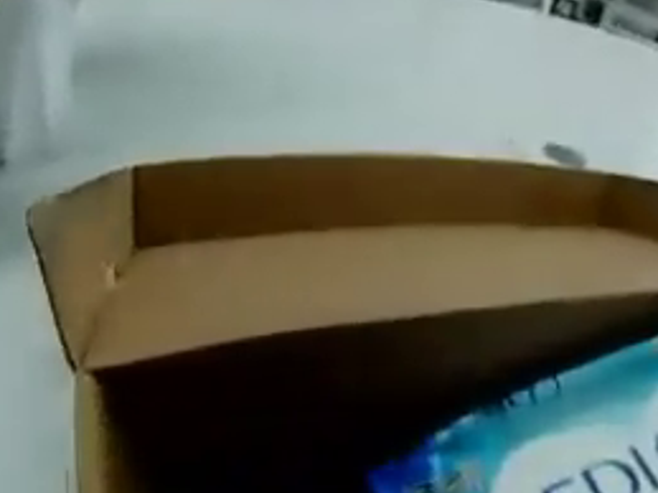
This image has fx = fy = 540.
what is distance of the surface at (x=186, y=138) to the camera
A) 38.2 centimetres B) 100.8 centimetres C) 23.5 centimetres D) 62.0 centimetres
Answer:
A
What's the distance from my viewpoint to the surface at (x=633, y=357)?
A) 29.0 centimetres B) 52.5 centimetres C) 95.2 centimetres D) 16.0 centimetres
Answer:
D
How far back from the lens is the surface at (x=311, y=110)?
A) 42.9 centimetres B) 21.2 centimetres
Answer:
A
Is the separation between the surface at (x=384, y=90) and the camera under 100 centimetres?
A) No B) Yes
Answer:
B
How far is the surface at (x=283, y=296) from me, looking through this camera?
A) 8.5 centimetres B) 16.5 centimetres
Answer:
B
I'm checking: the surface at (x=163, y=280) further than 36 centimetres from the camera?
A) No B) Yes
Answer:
A
